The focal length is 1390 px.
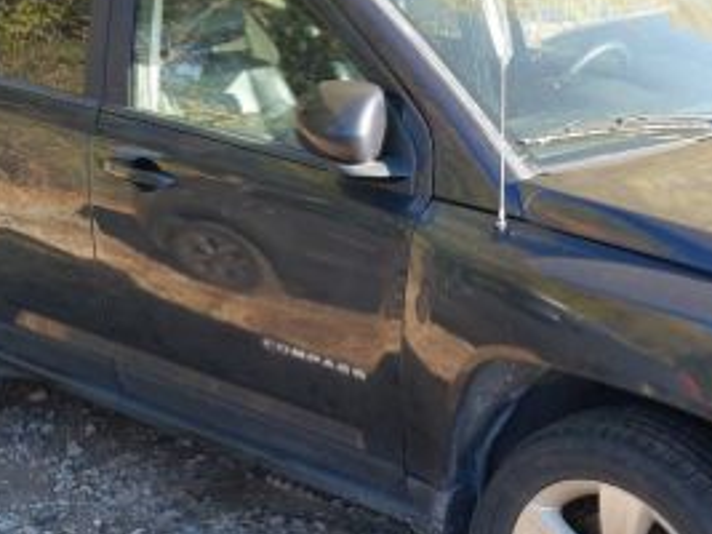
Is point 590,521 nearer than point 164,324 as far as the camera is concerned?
Yes

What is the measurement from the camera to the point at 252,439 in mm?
3739

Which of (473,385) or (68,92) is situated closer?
(473,385)

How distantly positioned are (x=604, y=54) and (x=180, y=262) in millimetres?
1259

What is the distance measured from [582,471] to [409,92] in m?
0.98

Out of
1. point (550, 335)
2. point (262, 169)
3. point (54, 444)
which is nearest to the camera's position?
point (550, 335)

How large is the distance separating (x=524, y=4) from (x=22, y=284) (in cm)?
176

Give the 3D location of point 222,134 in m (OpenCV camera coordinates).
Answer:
(-0.34, -0.34, 3.64)

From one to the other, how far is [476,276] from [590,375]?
1.20ft

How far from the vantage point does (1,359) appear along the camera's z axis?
457 centimetres

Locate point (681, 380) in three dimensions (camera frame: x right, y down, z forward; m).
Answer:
(0.64, 0.22, 2.70)

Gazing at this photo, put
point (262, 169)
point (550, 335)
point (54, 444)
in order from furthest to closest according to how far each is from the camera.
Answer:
point (54, 444), point (262, 169), point (550, 335)

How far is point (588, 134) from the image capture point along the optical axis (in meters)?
3.32

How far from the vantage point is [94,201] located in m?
3.96

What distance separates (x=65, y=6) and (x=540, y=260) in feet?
6.10

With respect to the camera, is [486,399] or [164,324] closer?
[486,399]

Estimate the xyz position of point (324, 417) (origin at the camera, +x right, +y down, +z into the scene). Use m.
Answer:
(-0.08, 0.38, 3.53)

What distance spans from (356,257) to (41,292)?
1355 millimetres

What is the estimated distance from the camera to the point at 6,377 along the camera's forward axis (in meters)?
4.80

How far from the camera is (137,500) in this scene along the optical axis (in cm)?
431

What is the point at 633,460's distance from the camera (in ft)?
9.14

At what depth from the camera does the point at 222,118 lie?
367cm

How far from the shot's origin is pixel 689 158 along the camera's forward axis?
3.23 meters
